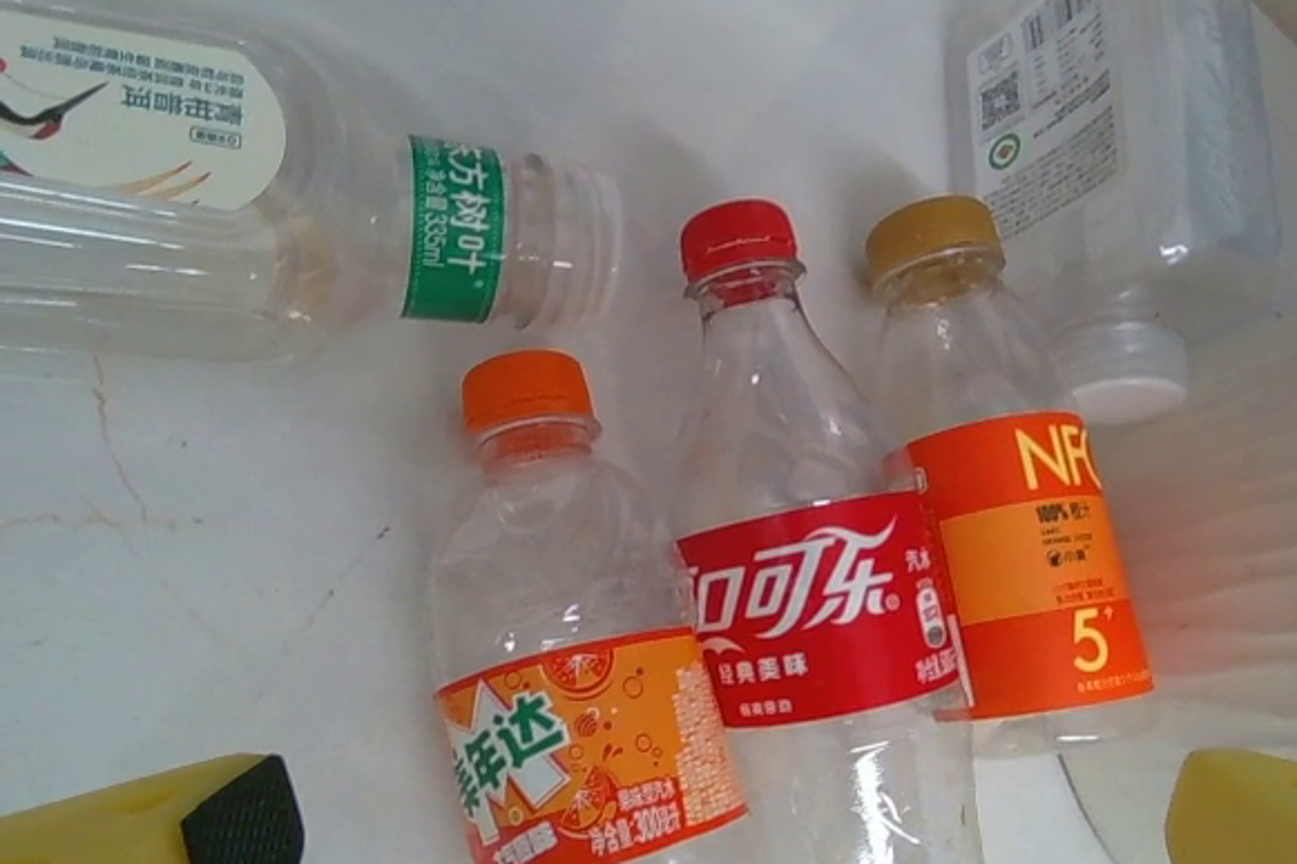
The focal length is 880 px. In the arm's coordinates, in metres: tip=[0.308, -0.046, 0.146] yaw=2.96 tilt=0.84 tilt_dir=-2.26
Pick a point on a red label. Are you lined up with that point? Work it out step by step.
Red label: pixel (820, 615)
Spot straight below the gripper: (526, 760)
Offset right in the image: about 0.061 m
Offset up in the image: about 0.028 m
Image right, in the arm's axes = (cos(yaw), sin(yaw)) = (cos(2.96), sin(2.96)) = (-0.984, 0.181)
Image up, in the arm's axes = (-sin(yaw), cos(yaw)) = (-0.181, -0.984)
Move = offset right * image right + offset up * image up = 0.061 * (-0.984, 0.181) + 0.028 * (-0.181, -0.984) = (-0.065, -0.017) m
Target = tip + move = (0.308, -0.046) + (-0.065, -0.017) = (0.243, -0.063) m
Length of the move = sqrt((-0.065)^2 + (-0.017)^2) = 0.067 m
Lined up (within 0.02 m)? 0.067 >= 0.02, so no
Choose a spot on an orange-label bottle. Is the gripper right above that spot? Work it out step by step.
Orange-label bottle: pixel (1014, 483)
Spot straight below the gripper: (526, 760)
Offset right in the image: about 0.122 m
Offset up in the image: about 0.063 m
Image right, in the arm's axes = (cos(yaw), sin(yaw)) = (cos(2.96), sin(2.96)) = (-0.984, 0.181)
Image up, in the arm's axes = (-sin(yaw), cos(yaw)) = (-0.181, -0.984)
Move = offset right * image right + offset up * image up = 0.122 * (-0.984, 0.181) + 0.063 * (-0.181, -0.984) = (-0.131, -0.040) m
Target = tip + move = (0.308, -0.046) + (-0.131, -0.040) = (0.177, -0.086) m
Length of the move = sqrt((-0.131)^2 + (-0.040)^2) = 0.137 m
Lined up (within 0.02 m)? 0.137 >= 0.02, so no
